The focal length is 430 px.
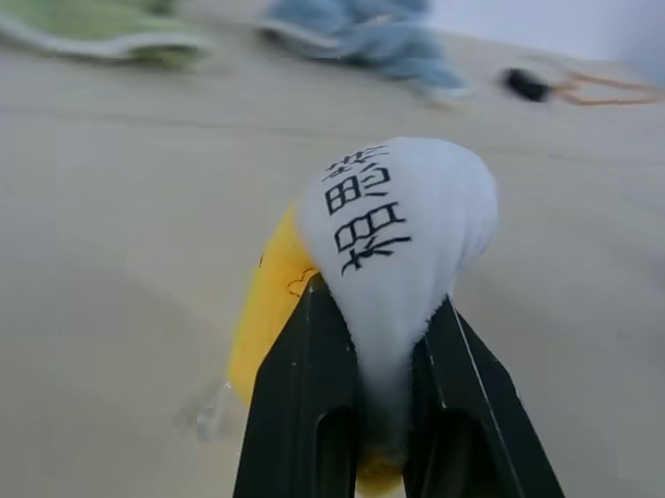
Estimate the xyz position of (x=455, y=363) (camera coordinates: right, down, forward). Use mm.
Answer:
(17, 16, 60)

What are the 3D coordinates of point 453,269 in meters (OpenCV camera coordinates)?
(0.020, 0.004, 0.073)

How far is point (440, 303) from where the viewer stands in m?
0.07

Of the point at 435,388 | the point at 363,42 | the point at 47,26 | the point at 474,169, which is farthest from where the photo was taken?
the point at 363,42

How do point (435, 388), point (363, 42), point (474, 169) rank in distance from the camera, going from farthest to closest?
point (363, 42) > point (474, 169) > point (435, 388)

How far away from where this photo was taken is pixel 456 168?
8.7cm

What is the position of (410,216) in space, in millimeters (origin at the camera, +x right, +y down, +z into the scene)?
(13, -6, 72)

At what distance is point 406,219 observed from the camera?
0.236 feet

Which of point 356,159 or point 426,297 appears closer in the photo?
point 426,297

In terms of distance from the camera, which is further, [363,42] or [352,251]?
[363,42]

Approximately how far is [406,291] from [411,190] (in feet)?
0.07

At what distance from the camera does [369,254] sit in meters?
0.07

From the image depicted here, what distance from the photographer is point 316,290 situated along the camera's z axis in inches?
2.85

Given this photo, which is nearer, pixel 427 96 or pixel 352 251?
pixel 352 251

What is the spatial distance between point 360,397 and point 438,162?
0.158ft

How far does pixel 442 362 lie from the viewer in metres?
0.06

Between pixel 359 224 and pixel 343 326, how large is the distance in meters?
0.02

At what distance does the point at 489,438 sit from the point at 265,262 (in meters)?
0.08

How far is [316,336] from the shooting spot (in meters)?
0.06

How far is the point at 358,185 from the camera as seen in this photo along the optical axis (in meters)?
0.08

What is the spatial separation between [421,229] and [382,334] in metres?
0.02

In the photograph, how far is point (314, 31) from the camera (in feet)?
1.27

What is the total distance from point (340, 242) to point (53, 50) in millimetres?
335
